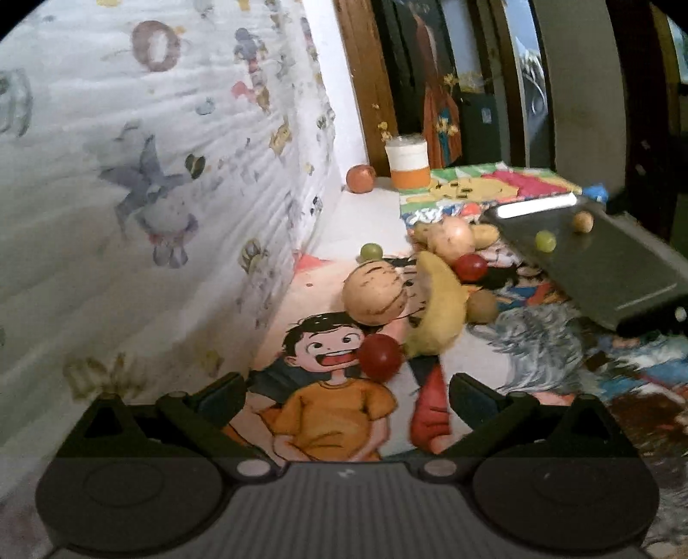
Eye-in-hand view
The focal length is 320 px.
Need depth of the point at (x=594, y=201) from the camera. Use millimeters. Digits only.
370
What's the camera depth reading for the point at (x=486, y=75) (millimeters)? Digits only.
1873
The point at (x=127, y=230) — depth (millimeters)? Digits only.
109
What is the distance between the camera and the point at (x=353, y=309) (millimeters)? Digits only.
250
